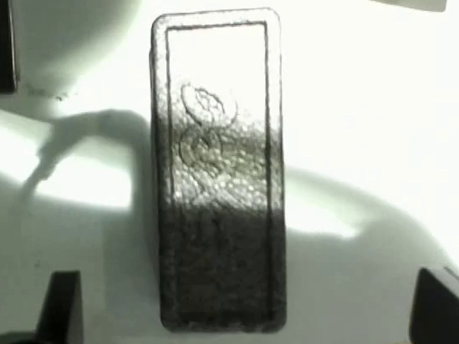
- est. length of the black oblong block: 131 millimetres
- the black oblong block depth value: 252 millimetres
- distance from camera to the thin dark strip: 275 millimetres
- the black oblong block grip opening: 52 millimetres
